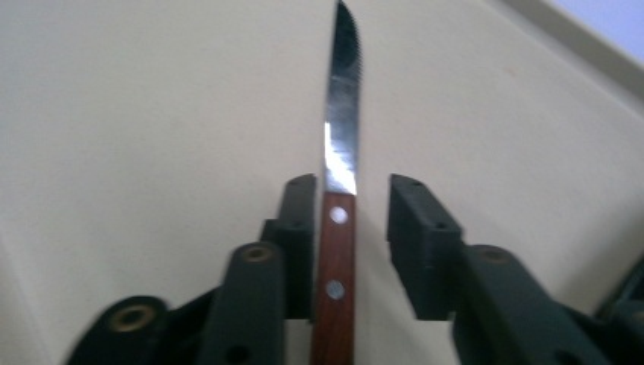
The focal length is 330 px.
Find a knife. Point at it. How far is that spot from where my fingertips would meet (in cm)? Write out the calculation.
Where the fingertips would meet: at (347, 201), depth ≈ 11.2 cm
Knife: at (345, 84), depth ≈ 15.6 cm
Ahead = object depth - fingertip depth = 15.6 - 11.2 = 4.4 cm
Right of the fingertips ≈ 0.3 cm
Down from the fingertips ≈ -5.3 cm
Total distance = √(ahead² + right² + down²) = √(4.4² + 0.3² + (-5.3)²) = 6.9 cm
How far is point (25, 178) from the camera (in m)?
0.16
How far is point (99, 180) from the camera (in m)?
0.15
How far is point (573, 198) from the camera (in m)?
0.13
